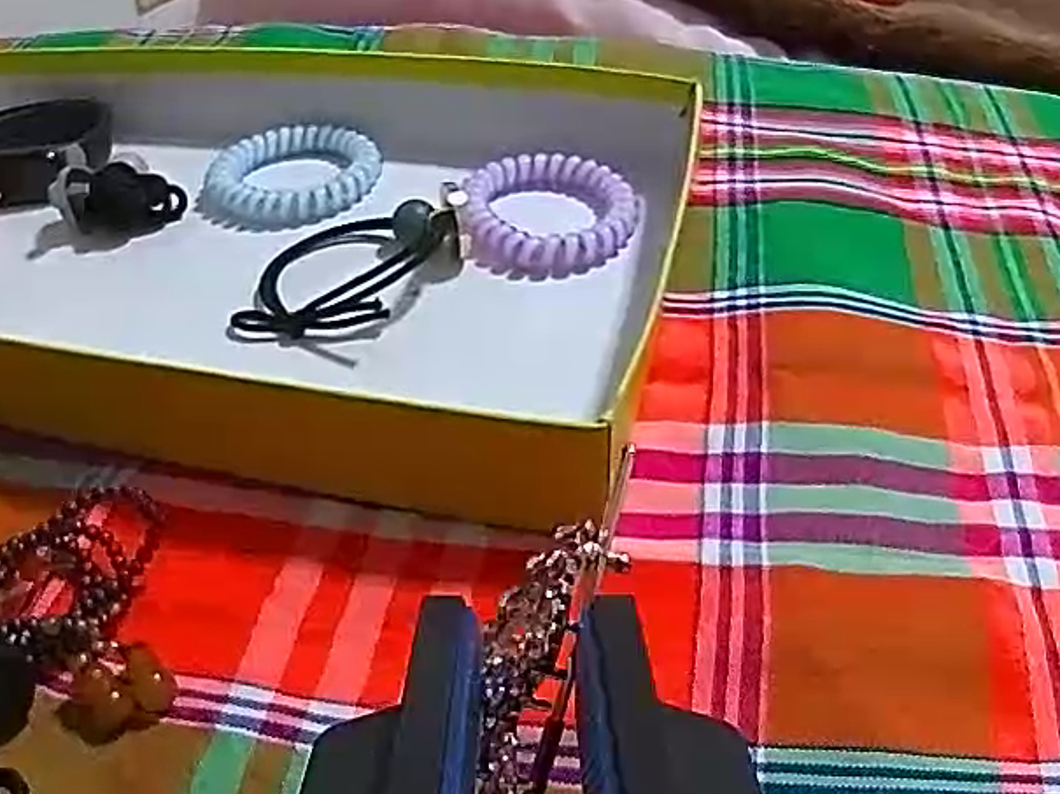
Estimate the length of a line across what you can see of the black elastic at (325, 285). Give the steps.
Real span ~ 5.9 cm
Opposite edges: (234, 315), (445, 246)
Span in pixels = sqrt((445 - 234)**2 + (315 - 246)**2) = 222 px
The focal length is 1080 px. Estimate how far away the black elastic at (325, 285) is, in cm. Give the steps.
Depth = focal length * real span / span in pixels = 1080 * 5.9 / 222 = 28.7 cm
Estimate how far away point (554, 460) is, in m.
0.204
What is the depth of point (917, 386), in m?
0.248
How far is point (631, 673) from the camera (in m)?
0.103
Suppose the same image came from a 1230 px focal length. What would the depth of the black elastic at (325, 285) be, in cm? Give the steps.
Depth = focal length * real span / span in pixels = 1230 * 5.9 / 222 = 32.7 cm
